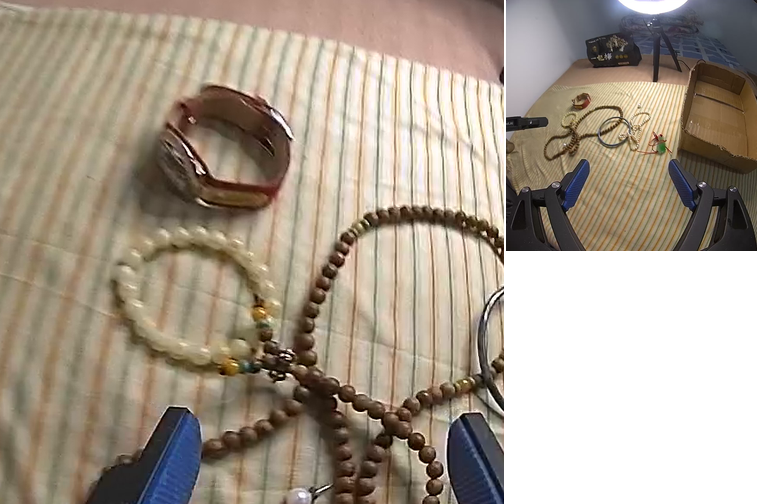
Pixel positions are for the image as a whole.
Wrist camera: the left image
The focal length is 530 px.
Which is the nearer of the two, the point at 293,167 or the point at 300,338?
the point at 300,338

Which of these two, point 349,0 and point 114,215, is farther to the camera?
point 349,0

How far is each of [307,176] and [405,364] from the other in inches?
3.77

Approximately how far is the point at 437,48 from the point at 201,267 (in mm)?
233

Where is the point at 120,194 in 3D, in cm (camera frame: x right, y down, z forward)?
(-5.5, -2.4, 21.7)

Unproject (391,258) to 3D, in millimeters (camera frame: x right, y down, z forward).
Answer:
(62, 3, 230)

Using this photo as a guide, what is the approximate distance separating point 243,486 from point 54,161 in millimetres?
153

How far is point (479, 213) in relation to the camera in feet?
0.838

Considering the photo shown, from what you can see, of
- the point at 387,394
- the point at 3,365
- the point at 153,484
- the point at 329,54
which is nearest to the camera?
the point at 153,484

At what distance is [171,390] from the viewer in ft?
0.603

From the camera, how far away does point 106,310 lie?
193 mm

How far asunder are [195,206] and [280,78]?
0.093 metres

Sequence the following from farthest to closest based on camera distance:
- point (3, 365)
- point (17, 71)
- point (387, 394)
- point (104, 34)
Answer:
point (104, 34) > point (17, 71) > point (387, 394) > point (3, 365)

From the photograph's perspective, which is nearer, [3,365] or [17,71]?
[3,365]

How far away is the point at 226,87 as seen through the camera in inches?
9.30

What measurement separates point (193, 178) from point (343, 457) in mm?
121

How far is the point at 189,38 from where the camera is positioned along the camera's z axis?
0.269 meters

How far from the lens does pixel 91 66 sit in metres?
0.247

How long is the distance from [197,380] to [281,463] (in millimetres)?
43

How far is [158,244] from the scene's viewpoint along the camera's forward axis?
20.9 cm

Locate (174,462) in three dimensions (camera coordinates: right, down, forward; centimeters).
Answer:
(-1.5, 3.9, 9.3)

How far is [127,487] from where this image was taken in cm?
8.2

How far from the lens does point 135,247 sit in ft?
0.677
